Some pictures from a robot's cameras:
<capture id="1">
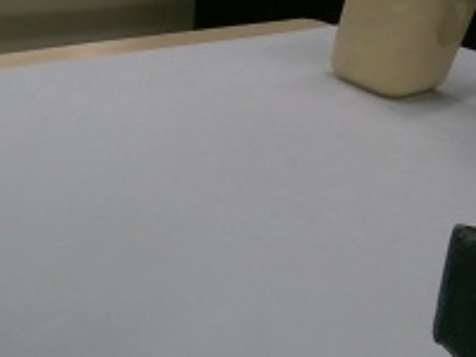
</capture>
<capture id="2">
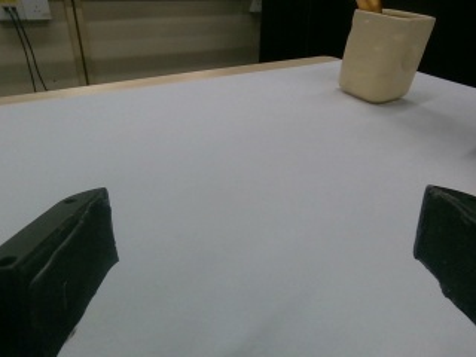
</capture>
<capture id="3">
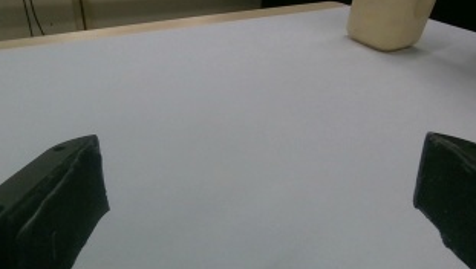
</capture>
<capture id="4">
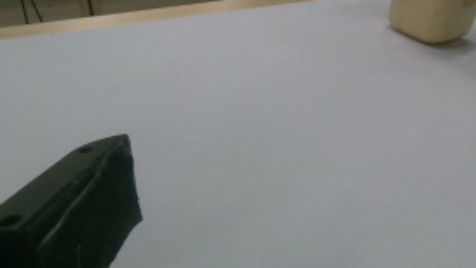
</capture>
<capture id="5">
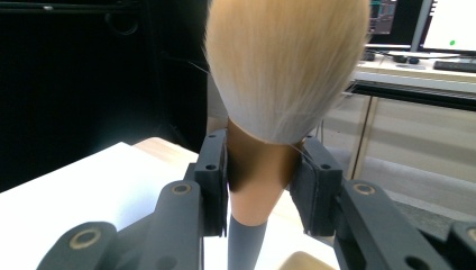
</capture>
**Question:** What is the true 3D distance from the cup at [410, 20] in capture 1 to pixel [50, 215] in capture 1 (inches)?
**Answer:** 12.7

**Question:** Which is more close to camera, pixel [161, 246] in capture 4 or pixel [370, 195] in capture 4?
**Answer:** pixel [161, 246] in capture 4

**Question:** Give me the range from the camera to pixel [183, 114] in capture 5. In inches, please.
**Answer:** 61.3

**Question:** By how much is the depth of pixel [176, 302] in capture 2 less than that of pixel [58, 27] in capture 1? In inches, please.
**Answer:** 56.2

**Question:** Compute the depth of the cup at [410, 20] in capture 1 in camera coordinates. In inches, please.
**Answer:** 17.1

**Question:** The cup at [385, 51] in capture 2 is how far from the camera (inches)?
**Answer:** 16.0

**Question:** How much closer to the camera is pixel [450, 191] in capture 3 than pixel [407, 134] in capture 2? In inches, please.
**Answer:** 11.4

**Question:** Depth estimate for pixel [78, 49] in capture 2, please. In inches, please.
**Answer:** 52.4

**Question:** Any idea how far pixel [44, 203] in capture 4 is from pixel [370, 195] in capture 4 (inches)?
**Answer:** 7.6

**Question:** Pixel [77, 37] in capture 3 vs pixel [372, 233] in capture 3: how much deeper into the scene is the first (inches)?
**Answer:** 10.1

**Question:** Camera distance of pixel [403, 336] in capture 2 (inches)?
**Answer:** 6.5

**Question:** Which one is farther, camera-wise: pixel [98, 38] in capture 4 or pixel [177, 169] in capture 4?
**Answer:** pixel [98, 38] in capture 4

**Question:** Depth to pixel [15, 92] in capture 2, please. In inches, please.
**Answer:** 49.4

